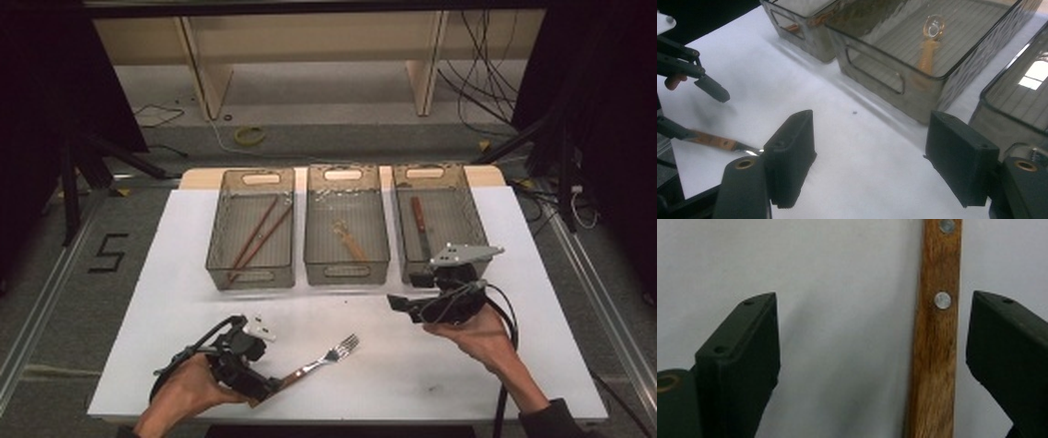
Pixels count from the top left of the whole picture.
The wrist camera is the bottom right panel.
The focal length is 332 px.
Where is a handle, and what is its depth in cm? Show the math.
Pixel: (936, 338)
Edge pixels: (915, 335), (956, 338)
Span in the image = √((956 - 915)² + (338 - 335)²) = 41 px
True span ≈ 1.4 cm
Depth = focal length × true span / span in the image = 332 × 1.4 / 41 = 11.3 cm
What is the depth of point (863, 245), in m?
0.13
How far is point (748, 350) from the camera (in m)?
0.07
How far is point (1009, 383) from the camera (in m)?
0.08
